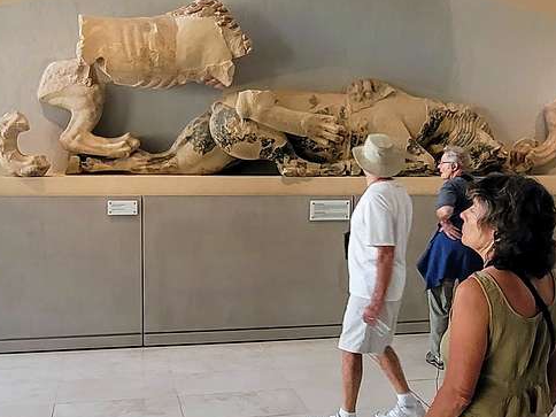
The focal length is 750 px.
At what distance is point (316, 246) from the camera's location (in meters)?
6.48

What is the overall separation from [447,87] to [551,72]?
1082 millimetres

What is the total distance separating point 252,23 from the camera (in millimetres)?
6827

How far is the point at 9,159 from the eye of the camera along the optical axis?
576cm

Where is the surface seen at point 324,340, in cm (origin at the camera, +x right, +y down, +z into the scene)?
(38, 115, 648)

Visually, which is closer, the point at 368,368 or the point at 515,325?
the point at 515,325

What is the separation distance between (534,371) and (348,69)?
5.44 metres

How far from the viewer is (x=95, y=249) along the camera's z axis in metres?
5.95

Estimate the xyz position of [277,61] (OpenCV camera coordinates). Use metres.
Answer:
(-0.04, -1.27, 6.90)

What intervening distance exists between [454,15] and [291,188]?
2403mm

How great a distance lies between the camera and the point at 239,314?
6318mm

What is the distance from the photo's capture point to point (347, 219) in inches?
255

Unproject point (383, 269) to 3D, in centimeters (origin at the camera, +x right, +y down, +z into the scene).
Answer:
(53, 33, 395)

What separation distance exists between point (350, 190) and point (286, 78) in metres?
1.19

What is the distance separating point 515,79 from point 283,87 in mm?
2278

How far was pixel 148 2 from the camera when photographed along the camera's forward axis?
6.51m

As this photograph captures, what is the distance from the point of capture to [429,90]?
7312 millimetres

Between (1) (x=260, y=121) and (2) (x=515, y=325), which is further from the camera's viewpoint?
(1) (x=260, y=121)

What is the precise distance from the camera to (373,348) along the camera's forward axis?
159 inches

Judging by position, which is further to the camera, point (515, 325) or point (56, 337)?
point (56, 337)

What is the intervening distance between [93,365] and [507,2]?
507cm
